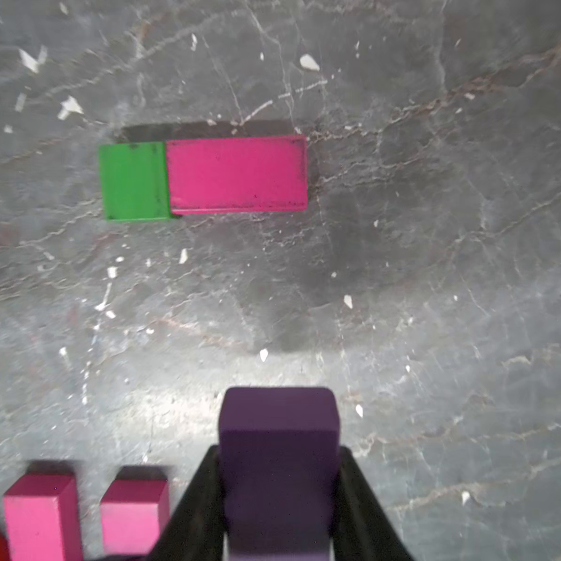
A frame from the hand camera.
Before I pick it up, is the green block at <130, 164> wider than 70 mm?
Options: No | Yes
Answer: No
